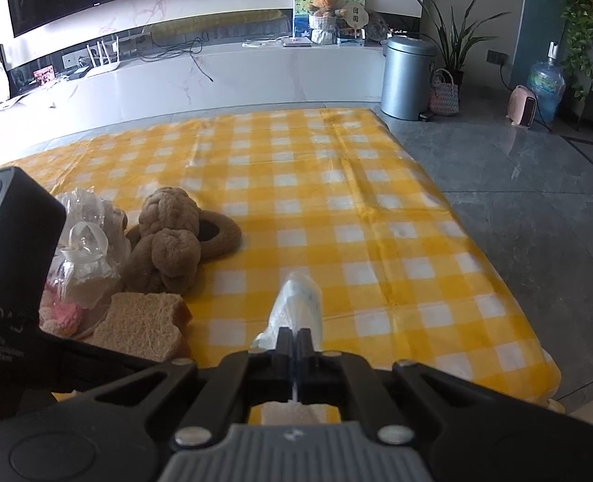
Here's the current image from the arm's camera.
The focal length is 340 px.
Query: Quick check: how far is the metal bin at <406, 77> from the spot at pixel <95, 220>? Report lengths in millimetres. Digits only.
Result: 1478
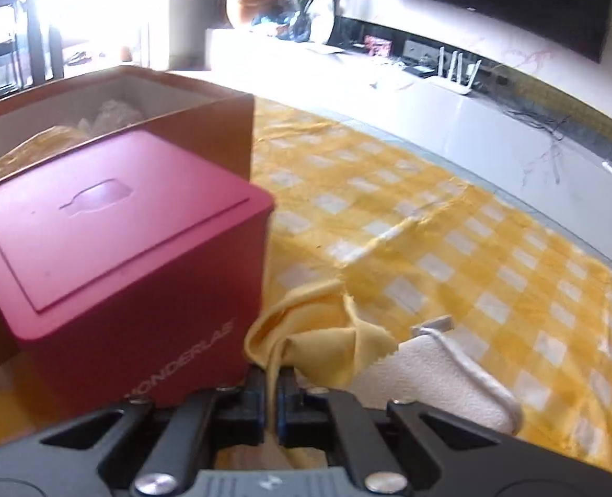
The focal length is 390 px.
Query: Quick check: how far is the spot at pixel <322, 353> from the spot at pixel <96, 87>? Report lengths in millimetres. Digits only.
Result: 387
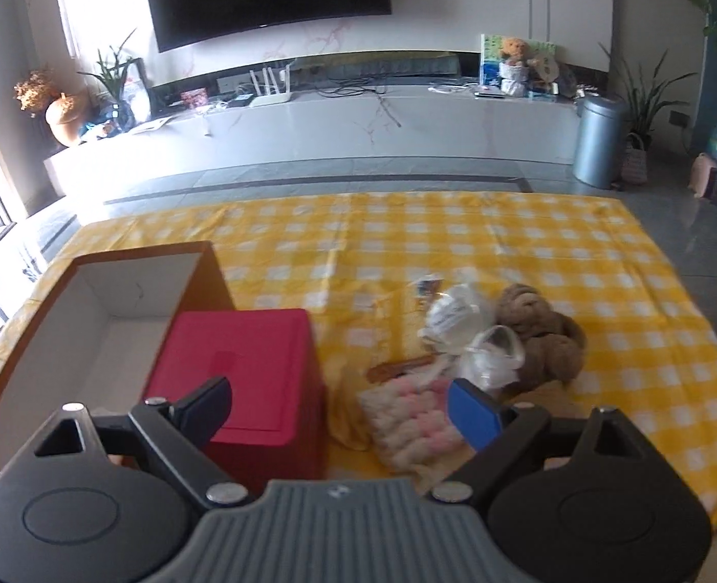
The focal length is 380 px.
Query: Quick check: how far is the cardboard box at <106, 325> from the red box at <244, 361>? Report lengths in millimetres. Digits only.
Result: 321
